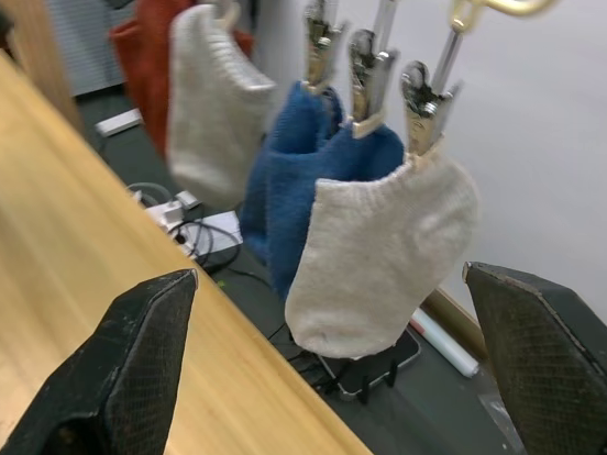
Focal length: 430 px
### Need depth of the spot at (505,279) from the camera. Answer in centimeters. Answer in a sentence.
Relative to the camera, the spot at (505,279) sits at a depth of 8.9 cm.

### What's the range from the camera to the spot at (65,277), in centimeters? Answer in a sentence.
Seen from the camera, the spot at (65,277) lies at a depth of 34.5 cm.

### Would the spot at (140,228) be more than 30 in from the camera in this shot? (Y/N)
N

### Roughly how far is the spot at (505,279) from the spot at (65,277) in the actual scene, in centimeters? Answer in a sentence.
The actual distance between the spot at (505,279) and the spot at (65,277) is close to 34.9 cm.

